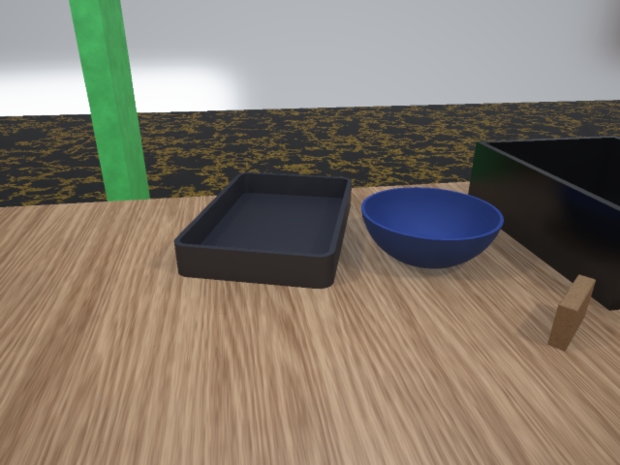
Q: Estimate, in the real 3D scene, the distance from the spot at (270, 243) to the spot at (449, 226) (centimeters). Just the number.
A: 19.1
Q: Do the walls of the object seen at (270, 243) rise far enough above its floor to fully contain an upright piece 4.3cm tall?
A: No.
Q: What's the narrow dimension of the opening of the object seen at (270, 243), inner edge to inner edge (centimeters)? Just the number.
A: 13.8
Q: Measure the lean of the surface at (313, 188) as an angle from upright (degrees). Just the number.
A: 0
